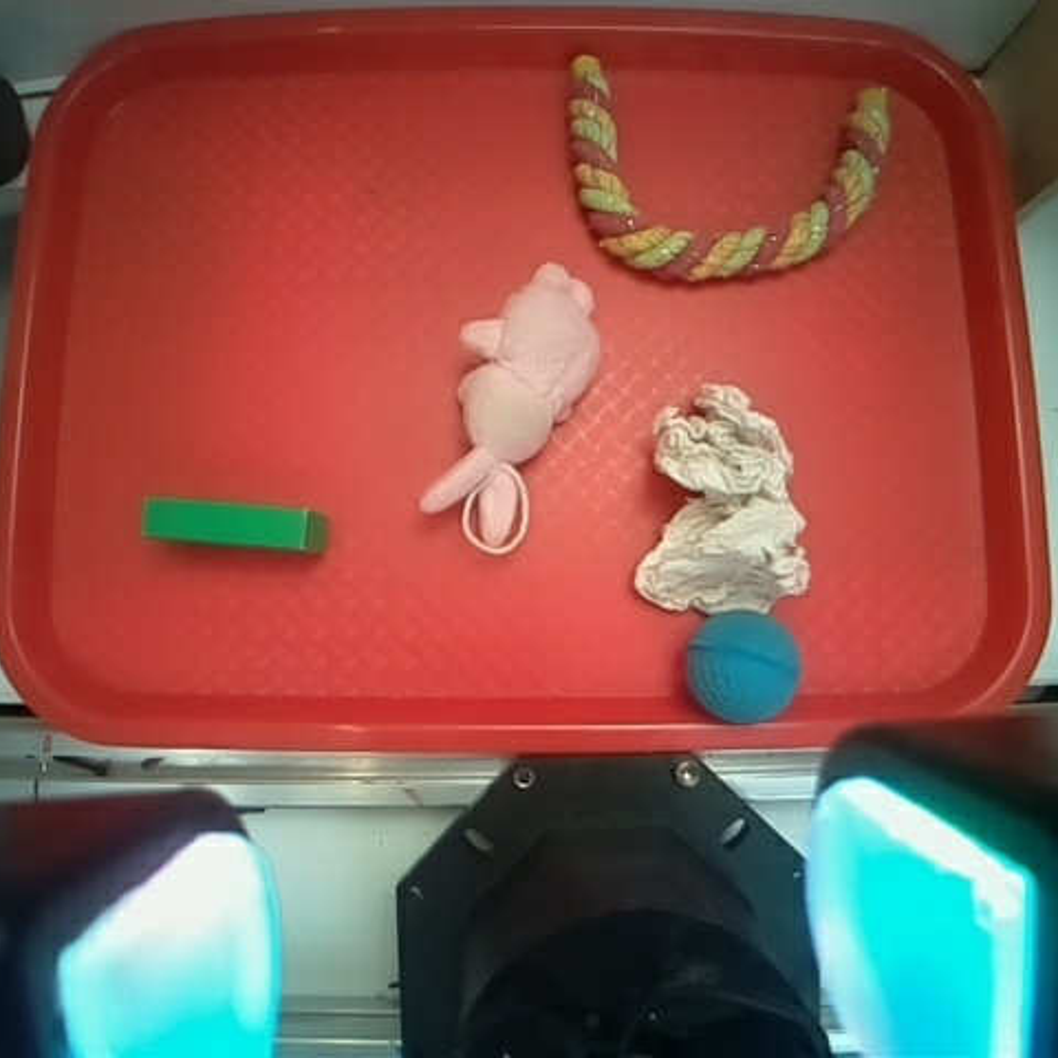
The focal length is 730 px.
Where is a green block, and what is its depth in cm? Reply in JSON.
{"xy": [234, 527], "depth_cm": 25.6}
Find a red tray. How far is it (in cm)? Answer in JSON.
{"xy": [56, 331], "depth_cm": 28.3}
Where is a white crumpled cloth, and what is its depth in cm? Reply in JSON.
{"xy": [726, 508], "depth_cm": 27.4}
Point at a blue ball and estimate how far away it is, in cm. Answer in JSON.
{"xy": [741, 668], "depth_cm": 26.6}
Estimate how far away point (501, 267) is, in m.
0.291
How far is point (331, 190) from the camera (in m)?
0.292
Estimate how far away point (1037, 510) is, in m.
0.279
